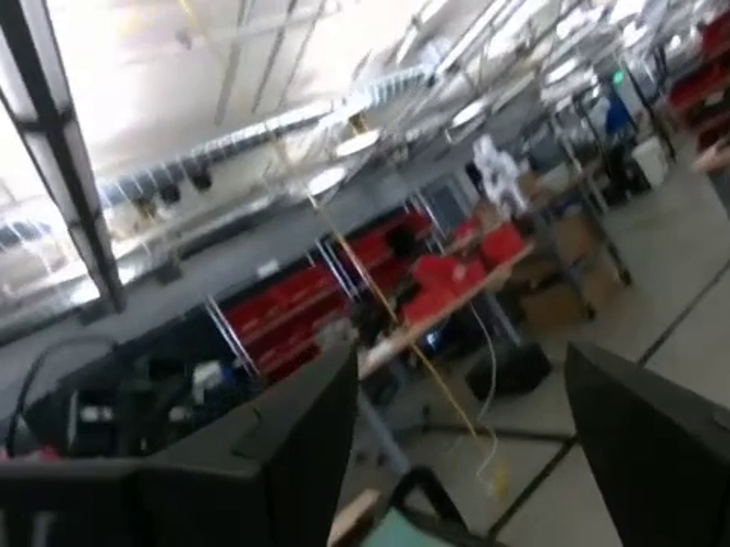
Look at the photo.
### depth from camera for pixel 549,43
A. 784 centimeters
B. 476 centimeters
B

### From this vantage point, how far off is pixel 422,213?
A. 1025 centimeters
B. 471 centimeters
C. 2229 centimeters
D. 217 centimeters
B

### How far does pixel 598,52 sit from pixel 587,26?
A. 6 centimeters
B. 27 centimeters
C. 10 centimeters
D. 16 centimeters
B

